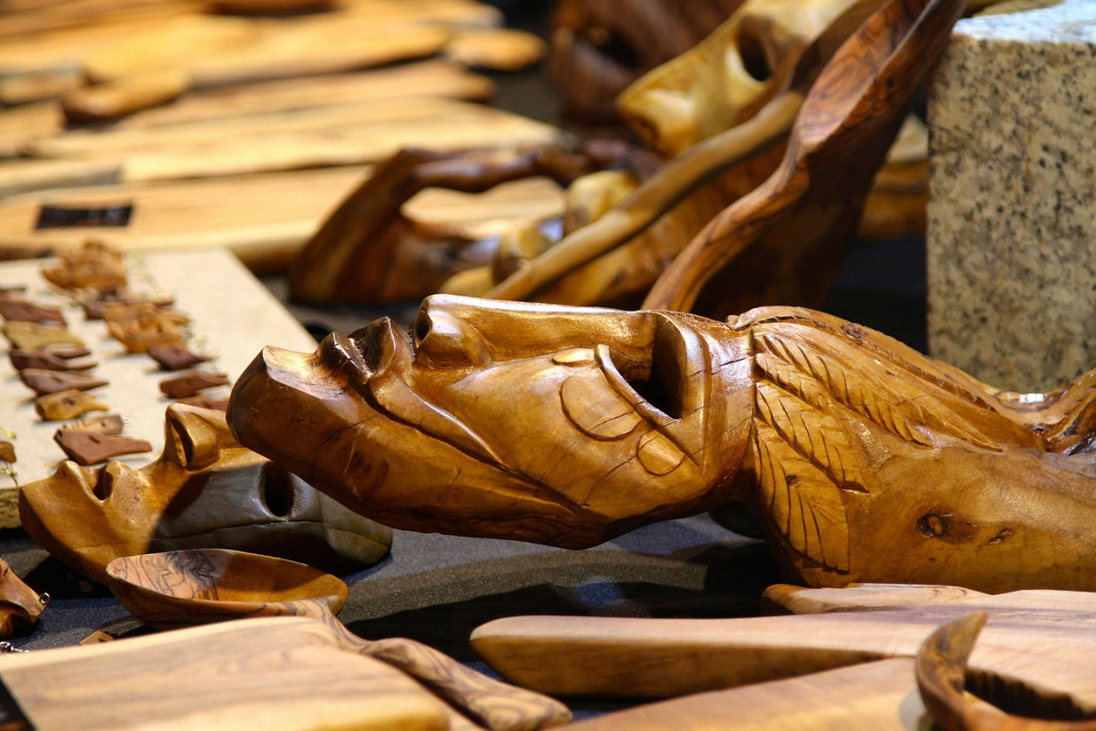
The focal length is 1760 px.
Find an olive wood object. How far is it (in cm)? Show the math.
Location: (193, 507)
Edge pixels: (19, 496), (390, 532)
Apparent size = sqrt((390 - 19)^2 + (532 - 496)^2) = 373 px
Actual size ≈ 14.6 cm
Depth = focal length * actual size / apparent size = 1760 * 14.6 / 373 = 68.9 cm
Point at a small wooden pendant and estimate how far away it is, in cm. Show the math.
Location: (98, 446)
Edge pixels: (54, 440), (151, 448)
Apparent size = sqrt((151 - 54)^2 + (448 - 440)^2) = 97 px
Actual size ≈ 4.2 cm
Depth = focal length * actual size / apparent size = 1760 * 4.2 / 97 = 76.2 cm
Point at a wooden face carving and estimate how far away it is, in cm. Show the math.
Location: (509, 418)
Edge pixels: (229, 418), (747, 418)
Apparent size = 747 - 229 = 518 px
Actual size ≈ 18.3 cm
Depth = focal length * actual size / apparent size = 1760 * 18.3 / 518 = 62.2 cm
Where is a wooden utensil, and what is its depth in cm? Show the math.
Location: (218, 587)
Edge pixels: (106, 583), (345, 590)
Apparent size = sqrt((345 - 106)^2 + (590 - 583)^2) = 239 px
Actual size ≈ 8.8 cm
Depth = focal length * actual size / apparent size = 1760 * 8.8 / 239 = 64.8 cm
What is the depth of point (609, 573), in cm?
71.1
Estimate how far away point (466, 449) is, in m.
0.617
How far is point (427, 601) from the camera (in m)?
0.686
